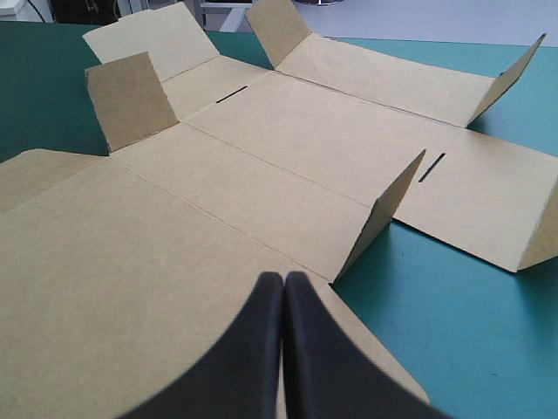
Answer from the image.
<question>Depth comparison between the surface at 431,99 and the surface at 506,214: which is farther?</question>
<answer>the surface at 431,99</answer>
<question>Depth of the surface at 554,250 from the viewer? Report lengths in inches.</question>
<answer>The camera is 12.4 inches from the surface at 554,250.</answer>
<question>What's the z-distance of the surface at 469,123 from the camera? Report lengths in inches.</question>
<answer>19.5 inches.</answer>
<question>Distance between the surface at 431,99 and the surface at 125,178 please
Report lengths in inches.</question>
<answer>Around 14.9 inches.</answer>
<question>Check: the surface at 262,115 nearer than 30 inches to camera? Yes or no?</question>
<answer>Yes</answer>
